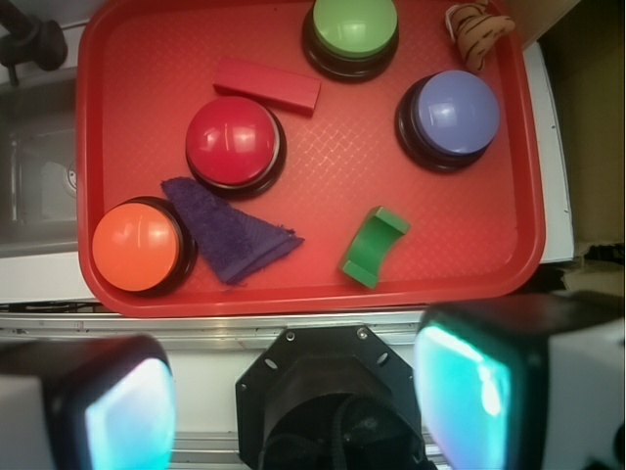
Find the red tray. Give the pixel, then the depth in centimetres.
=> (x=509, y=196), 29.0 cm
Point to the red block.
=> (x=266, y=83)
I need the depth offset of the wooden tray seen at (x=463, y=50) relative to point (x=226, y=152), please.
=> wooden tray not found
